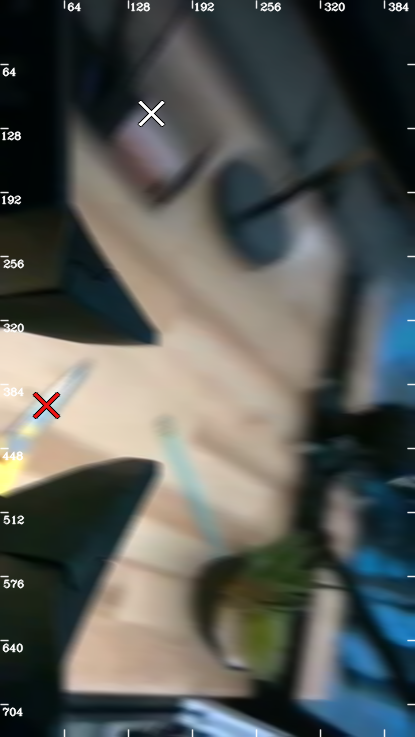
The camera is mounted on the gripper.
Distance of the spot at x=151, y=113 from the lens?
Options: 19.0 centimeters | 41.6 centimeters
41.6 centimeters
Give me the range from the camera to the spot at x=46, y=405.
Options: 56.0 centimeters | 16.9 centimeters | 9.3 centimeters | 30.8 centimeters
30.8 centimeters
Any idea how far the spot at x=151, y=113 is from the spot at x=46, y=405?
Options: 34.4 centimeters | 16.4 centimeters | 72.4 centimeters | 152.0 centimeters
34.4 centimeters
